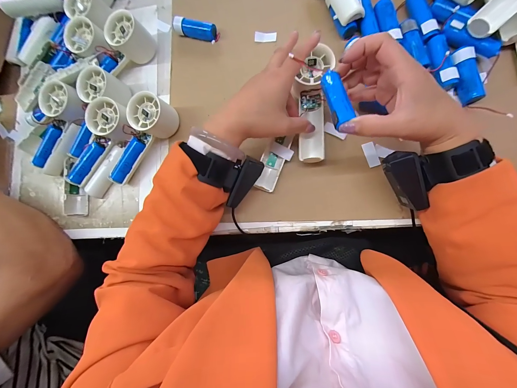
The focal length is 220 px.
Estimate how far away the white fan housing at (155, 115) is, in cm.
34.3
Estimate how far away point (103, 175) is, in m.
0.36
